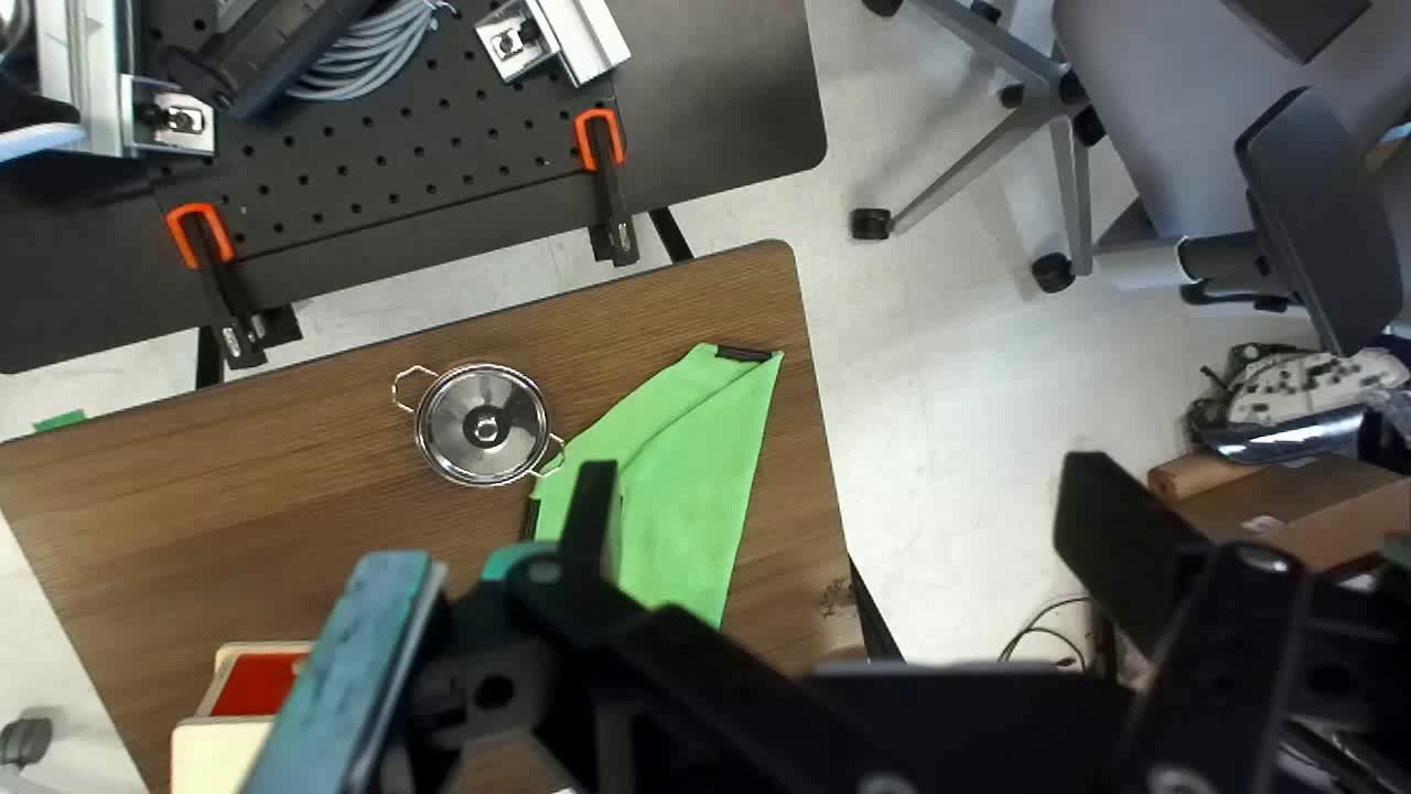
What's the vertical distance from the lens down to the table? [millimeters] 656 mm
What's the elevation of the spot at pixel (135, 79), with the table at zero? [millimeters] 84 mm
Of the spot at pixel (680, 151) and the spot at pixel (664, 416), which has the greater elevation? The spot at pixel (680, 151)
